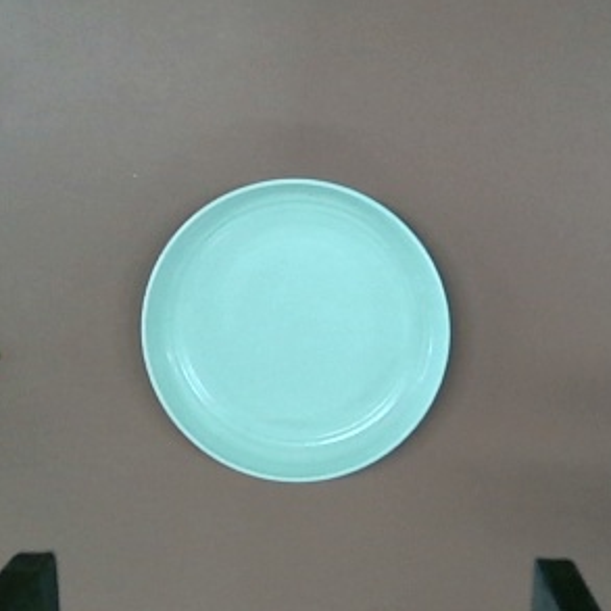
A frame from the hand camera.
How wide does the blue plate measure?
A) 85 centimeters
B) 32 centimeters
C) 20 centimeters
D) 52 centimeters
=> C
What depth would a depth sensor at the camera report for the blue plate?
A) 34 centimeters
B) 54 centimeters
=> B
